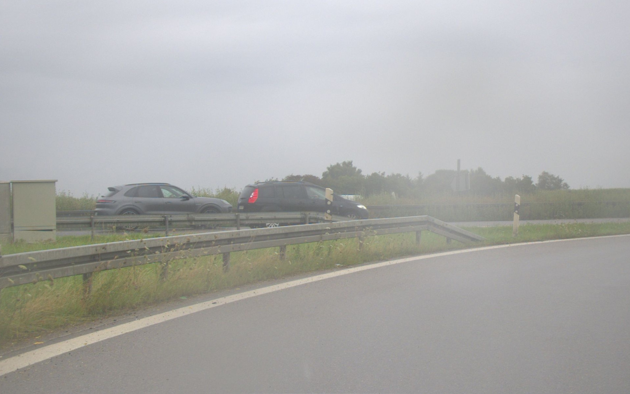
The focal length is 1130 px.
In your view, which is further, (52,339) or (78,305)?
(78,305)

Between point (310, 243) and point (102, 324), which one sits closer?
point (102, 324)

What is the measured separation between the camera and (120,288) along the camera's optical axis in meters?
12.2

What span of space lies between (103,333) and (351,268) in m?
8.49

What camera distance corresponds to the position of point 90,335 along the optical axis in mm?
10438

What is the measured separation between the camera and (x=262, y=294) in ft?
47.0

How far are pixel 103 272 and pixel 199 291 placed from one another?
1.96m

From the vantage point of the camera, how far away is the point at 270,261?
17.6 metres

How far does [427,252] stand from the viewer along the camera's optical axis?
22503 millimetres

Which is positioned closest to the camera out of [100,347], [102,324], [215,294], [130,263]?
[100,347]

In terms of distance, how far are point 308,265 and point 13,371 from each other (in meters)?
10.2

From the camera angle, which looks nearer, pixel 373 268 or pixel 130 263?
pixel 130 263

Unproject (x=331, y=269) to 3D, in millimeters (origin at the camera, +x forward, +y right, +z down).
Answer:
(18420, 273, 1180)

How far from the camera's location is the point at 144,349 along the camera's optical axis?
971 centimetres

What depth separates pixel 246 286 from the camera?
15200mm

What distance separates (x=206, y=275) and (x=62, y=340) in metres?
5.43

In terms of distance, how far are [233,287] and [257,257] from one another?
12.0ft

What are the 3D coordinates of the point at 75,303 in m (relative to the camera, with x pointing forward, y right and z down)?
(11.83, -2.51, 1.10)

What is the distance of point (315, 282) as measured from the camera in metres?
16.0

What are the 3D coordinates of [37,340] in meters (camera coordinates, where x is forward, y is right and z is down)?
(10.02, -2.46, 1.26)

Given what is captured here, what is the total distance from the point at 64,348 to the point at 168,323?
199cm

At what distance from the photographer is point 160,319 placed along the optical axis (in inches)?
458

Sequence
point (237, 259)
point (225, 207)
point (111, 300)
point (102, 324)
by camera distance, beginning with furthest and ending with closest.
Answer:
point (225, 207) > point (237, 259) > point (111, 300) > point (102, 324)
